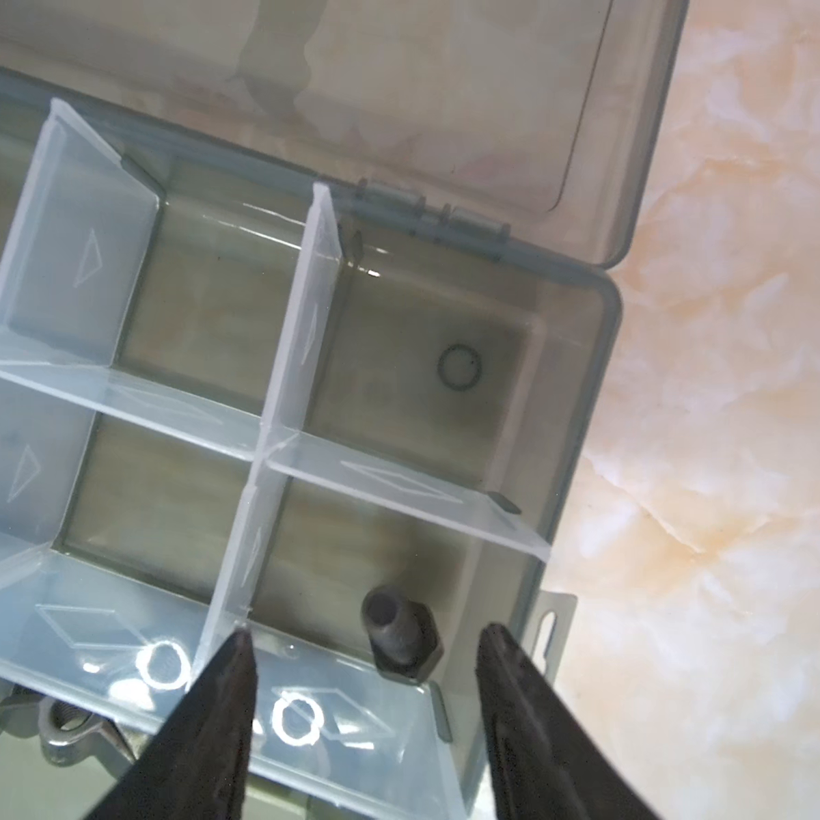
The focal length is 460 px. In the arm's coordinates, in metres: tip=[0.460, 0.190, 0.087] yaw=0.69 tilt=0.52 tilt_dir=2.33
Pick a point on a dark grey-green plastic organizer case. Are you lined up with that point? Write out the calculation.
Dark grey-green plastic organizer case: at (99, 277)
Spot straight below the gripper: (369, 554)
Offset right in the picture ≈ -0.083 m
Offset up in the picture ≈ 0.087 m
Picture right, in the arm's axes = (cos(yaw), sin(yaw)) = (cos(0.69), sin(0.69)) = (0.771, 0.637)
Picture up, in the arm's axes = (-sin(yaw), cos(yaw)) = (-0.637, 0.771)
Move = offset right × picture right + offset up × picture up = -0.083 × (0.771, 0.637) + 0.087 × (-0.637, 0.771) = (-0.119, 0.014) m
New position = tip + move = (0.460, 0.190) + (-0.119, 0.014) = (0.341, 0.204) m
Distance to move = √((-0.119)² + 0.014²) = 0.120 m
Lined up (within 0.02 m)? 0.120 ≥ 0.02, so no
